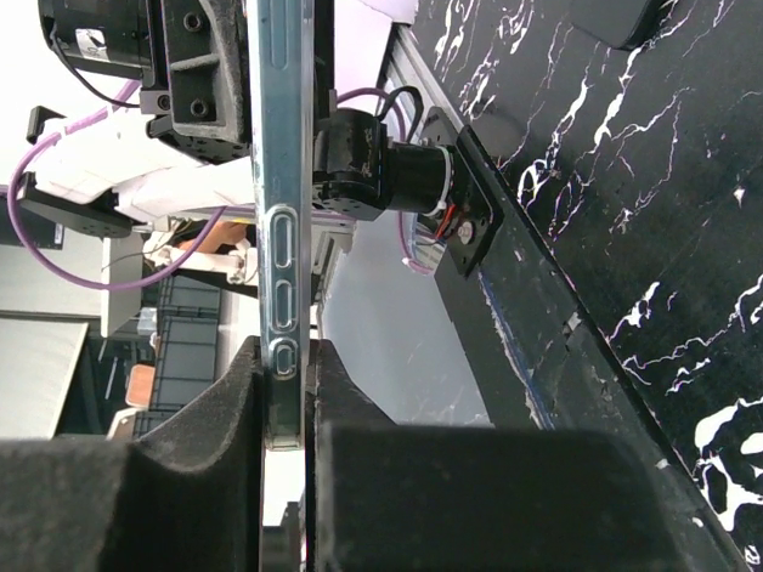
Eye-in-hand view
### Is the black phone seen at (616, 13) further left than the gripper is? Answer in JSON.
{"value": false}

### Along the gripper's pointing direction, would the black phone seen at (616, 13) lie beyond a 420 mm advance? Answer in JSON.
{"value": false}

